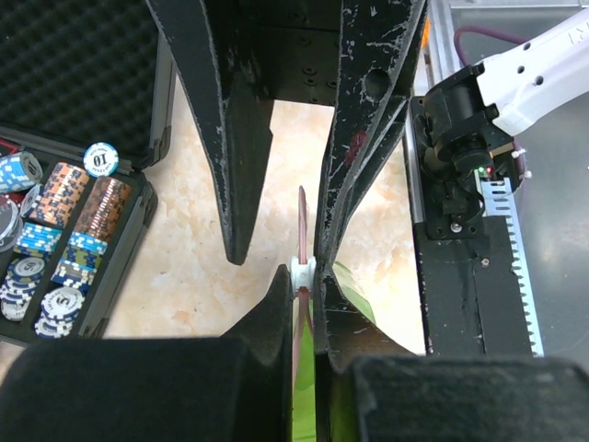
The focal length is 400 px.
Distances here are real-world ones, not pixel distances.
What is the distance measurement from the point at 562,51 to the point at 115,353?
39.3 cm

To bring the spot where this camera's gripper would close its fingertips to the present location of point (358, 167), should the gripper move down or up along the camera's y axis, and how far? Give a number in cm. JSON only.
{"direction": "up", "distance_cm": 3.7}

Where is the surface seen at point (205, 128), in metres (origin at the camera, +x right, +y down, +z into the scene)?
(-0.030, -0.032, 0.137)

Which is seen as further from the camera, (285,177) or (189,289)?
(285,177)

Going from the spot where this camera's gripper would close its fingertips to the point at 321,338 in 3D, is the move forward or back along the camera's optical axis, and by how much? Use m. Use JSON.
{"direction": "back", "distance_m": 0.067}

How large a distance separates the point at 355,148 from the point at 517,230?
44.0 cm

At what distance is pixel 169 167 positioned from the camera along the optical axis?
1.698 ft

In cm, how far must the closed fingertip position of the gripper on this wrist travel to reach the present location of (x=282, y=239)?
34.0

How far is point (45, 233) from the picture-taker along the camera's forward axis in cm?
42.5

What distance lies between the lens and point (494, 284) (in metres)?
0.461

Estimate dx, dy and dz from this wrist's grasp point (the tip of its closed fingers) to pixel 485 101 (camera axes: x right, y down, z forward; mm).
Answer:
(170, -129, 208)

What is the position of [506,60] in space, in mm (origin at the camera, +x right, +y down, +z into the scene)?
(189, -143, 346)

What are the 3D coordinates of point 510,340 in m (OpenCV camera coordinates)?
(0.245, 0.135, 0.441)

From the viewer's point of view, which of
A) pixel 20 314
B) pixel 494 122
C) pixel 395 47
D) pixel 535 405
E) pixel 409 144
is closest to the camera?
pixel 535 405

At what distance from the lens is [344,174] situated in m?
0.130

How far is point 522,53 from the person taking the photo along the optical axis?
13.29 inches

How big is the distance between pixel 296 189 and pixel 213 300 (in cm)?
16.9

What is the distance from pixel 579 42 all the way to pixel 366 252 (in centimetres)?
28.8

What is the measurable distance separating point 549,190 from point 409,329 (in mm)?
259

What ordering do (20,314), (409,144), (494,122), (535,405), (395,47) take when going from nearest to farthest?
(535,405) → (395,47) → (494,122) → (20,314) → (409,144)

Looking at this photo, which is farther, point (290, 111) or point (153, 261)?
point (290, 111)

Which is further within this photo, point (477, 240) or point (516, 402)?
point (477, 240)

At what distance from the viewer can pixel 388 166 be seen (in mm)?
514

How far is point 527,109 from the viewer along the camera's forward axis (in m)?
0.344

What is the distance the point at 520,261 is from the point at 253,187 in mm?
423

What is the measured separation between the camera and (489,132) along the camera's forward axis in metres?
0.370

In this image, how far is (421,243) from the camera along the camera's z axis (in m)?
0.481
